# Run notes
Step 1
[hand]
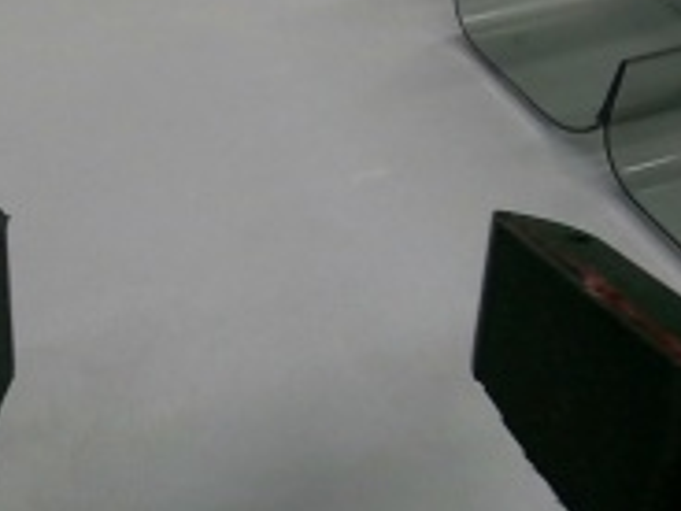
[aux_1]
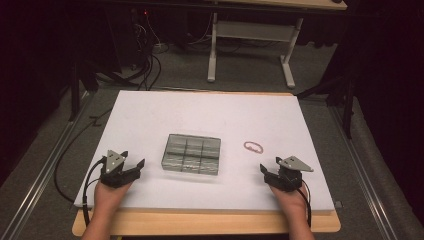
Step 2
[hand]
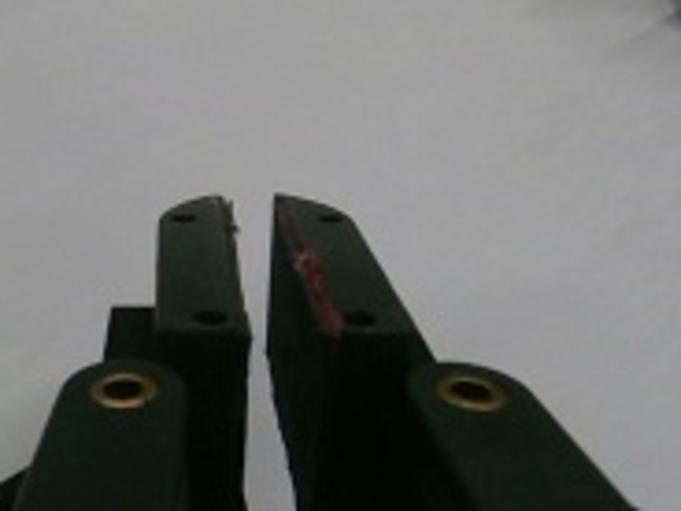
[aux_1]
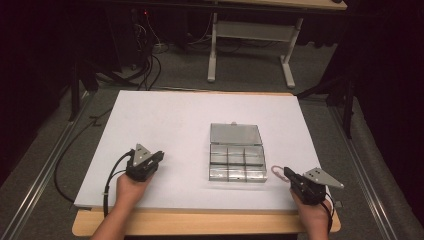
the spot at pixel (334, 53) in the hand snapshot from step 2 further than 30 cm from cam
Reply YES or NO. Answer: NO.
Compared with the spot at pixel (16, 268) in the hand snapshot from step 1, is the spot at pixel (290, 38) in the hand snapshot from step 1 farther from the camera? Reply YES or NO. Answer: YES.
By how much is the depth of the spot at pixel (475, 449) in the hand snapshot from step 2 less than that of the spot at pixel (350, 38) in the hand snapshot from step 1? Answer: 15.9 cm.
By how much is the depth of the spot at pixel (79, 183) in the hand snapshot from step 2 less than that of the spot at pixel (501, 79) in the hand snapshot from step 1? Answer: 3.9 cm.
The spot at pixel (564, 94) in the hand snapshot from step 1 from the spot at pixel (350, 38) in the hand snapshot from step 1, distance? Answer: 5.9 cm.
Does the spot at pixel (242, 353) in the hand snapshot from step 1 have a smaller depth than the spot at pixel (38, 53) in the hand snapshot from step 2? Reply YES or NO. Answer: YES.
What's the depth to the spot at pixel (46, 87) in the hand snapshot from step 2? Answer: 19.9 cm.
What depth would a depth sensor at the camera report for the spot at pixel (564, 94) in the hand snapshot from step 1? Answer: 20.3 cm.
